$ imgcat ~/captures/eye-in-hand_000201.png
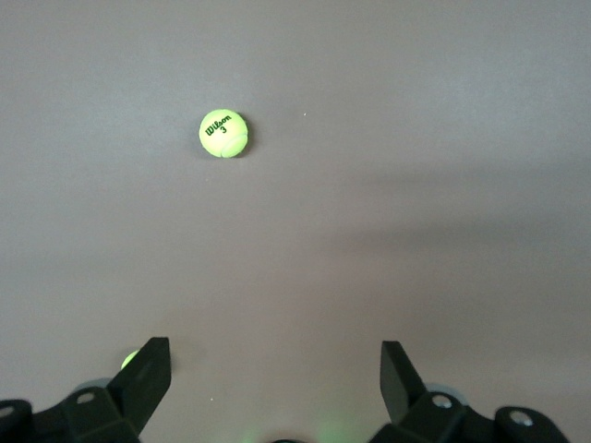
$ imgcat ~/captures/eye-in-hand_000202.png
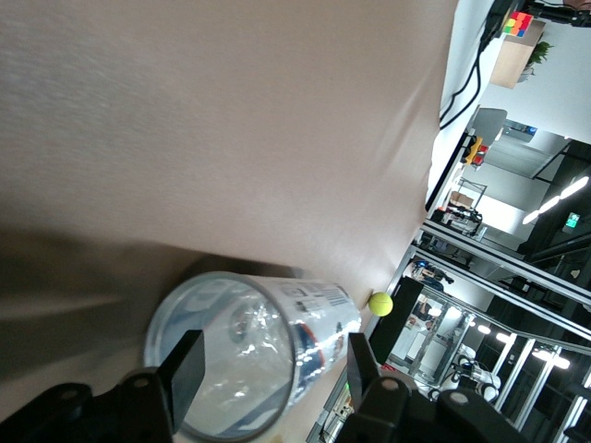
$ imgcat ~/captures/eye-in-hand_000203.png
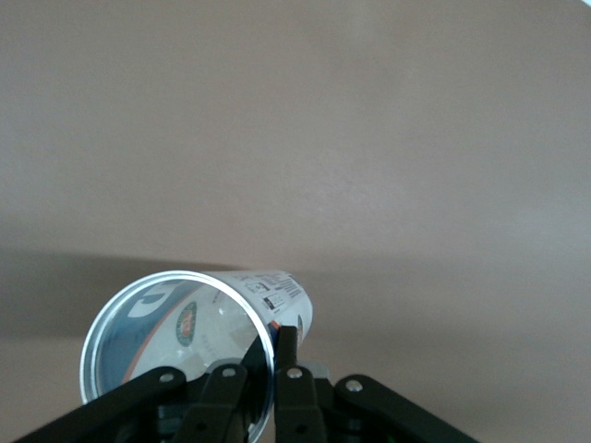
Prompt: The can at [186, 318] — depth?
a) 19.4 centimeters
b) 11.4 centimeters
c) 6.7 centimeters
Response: a) 19.4 centimeters

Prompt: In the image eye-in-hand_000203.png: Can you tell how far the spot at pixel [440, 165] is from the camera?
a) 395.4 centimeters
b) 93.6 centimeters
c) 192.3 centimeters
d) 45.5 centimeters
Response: d) 45.5 centimeters

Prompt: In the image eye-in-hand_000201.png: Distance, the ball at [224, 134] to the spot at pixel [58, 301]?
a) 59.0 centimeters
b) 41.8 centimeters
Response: b) 41.8 centimeters

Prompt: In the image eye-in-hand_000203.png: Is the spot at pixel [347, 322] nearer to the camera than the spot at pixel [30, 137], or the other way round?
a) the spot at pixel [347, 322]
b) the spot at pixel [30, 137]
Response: b) the spot at pixel [30, 137]

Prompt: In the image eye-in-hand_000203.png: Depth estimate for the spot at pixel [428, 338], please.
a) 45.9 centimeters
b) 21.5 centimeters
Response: a) 45.9 centimeters

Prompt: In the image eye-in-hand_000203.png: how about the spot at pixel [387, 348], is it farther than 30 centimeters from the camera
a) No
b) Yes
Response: b) Yes

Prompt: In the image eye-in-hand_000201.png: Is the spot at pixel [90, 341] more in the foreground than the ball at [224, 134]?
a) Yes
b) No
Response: b) No

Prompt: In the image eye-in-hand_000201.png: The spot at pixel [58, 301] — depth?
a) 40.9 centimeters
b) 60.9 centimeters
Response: b) 60.9 centimeters

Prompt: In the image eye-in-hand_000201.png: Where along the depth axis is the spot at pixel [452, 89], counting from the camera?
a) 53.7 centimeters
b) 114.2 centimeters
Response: a) 53.7 centimeters

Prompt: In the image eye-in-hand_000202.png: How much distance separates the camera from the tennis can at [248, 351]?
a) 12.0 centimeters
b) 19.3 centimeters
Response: b) 19.3 centimeters

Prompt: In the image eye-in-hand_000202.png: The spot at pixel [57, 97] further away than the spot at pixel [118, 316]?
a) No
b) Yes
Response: a) No

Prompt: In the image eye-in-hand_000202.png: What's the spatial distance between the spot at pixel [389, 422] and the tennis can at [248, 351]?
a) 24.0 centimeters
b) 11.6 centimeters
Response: b) 11.6 centimeters

